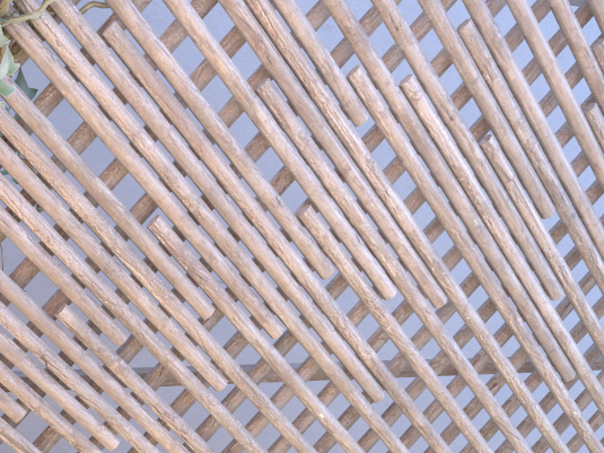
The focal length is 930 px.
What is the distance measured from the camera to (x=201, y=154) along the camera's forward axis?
1.88 m

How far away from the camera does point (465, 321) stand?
2165 mm

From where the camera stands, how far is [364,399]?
206 centimetres

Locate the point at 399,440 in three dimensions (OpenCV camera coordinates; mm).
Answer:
(222, 455, 2104)

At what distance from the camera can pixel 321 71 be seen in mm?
1984

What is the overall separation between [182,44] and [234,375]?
153 cm

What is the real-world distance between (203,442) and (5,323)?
45 centimetres

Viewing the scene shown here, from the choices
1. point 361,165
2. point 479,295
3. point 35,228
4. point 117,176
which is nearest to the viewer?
point 35,228

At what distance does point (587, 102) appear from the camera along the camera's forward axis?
2.32 metres

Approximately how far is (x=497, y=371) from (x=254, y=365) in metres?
0.66

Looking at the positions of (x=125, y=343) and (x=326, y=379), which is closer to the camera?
(x=125, y=343)

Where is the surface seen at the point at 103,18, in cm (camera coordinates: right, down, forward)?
(-58, -55, 314)

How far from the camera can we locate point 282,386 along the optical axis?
2.05 metres

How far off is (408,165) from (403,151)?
28 millimetres

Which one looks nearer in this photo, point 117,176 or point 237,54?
point 117,176

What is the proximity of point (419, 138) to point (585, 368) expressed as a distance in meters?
0.70

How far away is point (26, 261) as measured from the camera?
5.95ft

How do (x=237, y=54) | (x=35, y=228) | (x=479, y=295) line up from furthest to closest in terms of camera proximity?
(x=479, y=295), (x=237, y=54), (x=35, y=228)

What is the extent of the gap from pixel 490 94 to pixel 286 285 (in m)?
0.57

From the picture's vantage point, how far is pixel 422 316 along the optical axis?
2107mm

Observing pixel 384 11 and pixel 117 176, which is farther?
pixel 384 11

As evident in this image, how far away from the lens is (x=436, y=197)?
209cm

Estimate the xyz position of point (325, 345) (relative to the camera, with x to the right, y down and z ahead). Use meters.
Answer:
(0.05, 0.24, 2.08)
